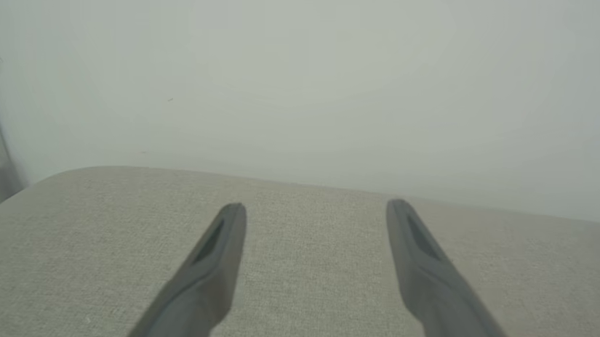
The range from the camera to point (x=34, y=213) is 0.401 metres.
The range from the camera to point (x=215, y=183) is 0.483 metres.
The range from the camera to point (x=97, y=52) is 0.639 metres.
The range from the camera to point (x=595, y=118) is 0.570 metres.
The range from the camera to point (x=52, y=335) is 0.257 metres.
